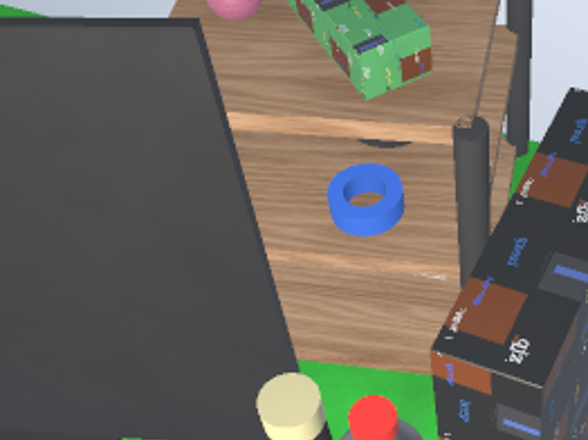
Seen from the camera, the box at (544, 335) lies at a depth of 50.0 cm.
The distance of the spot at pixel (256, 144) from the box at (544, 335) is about 37.2 cm.
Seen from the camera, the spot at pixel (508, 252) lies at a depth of 53.9 cm.
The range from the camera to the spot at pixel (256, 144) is 81.8 cm.
